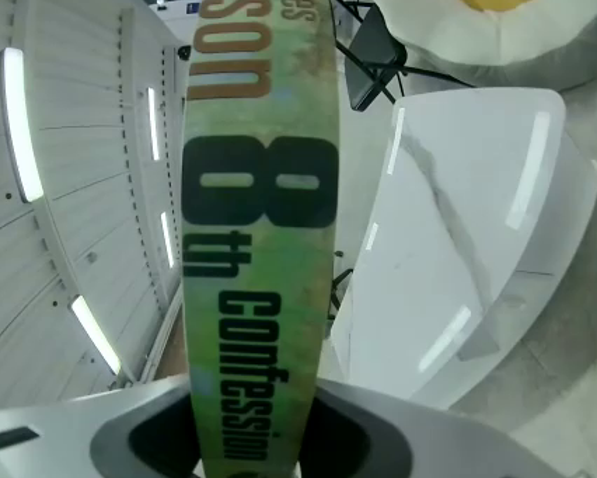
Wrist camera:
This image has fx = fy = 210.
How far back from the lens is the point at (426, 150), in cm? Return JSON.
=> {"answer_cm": 52.3}
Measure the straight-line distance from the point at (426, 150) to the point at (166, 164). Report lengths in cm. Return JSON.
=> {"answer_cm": 531.8}
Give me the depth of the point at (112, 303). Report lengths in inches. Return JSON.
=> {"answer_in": 89.9}
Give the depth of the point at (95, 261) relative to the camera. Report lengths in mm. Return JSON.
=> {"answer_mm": 1984}
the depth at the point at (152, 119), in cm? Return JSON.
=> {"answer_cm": 278.5}
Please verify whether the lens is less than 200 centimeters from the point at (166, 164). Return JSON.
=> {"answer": false}
